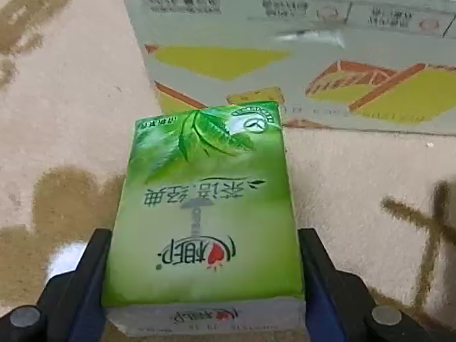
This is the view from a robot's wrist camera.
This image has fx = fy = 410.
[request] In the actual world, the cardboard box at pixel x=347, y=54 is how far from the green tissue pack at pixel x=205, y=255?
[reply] 10.0 centimeters
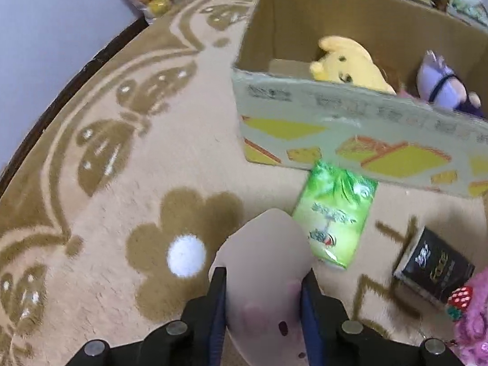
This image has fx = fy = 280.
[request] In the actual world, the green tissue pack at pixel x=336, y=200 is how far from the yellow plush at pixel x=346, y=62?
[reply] 13.1 centimeters
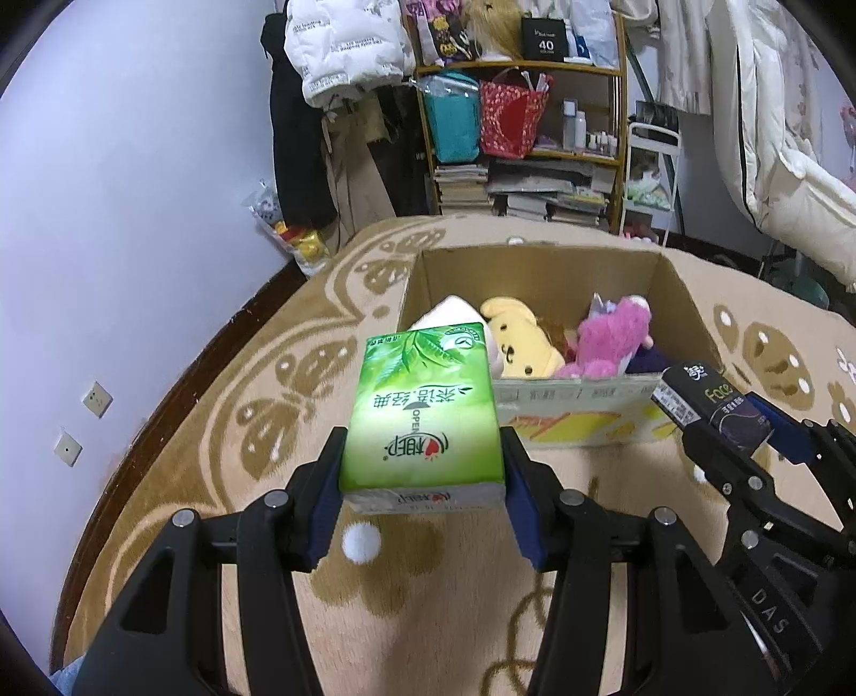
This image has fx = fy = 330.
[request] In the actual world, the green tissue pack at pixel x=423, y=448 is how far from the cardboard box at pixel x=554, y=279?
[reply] 25.6 centimeters
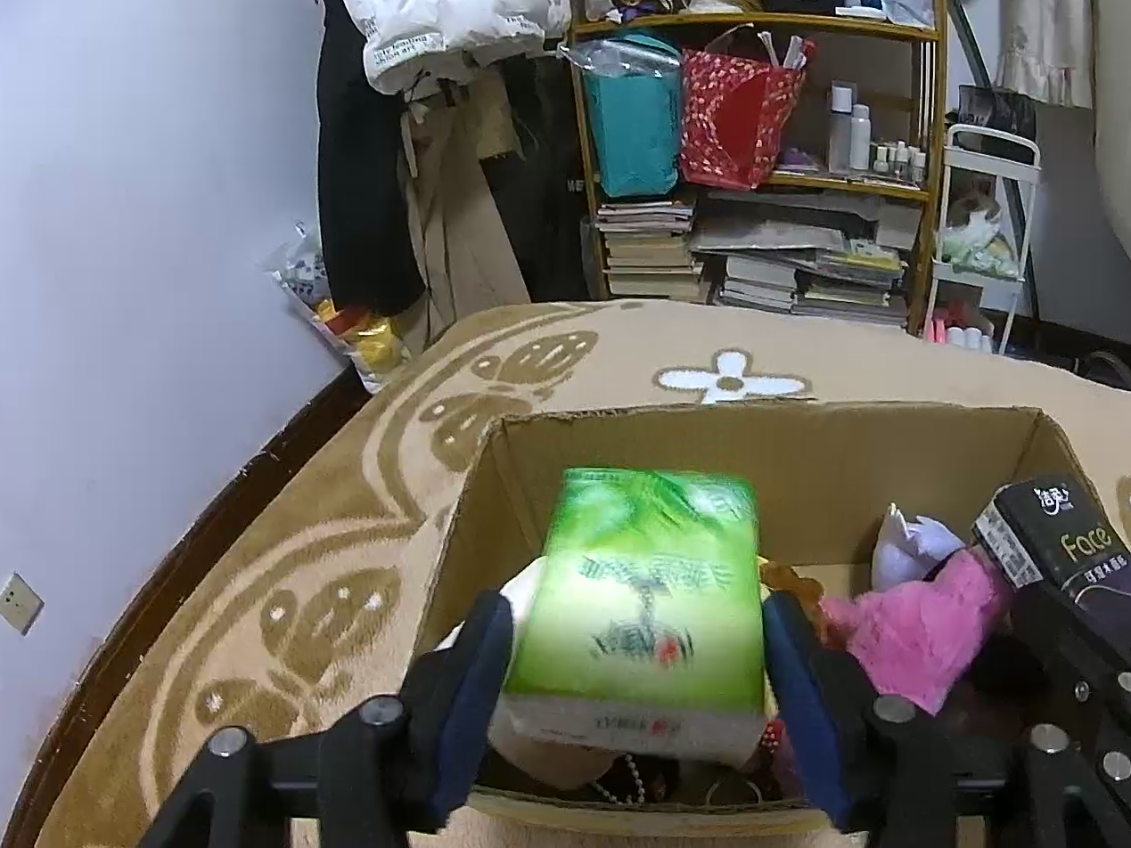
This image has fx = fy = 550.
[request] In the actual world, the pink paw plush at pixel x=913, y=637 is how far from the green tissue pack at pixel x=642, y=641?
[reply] 10.4 centimeters
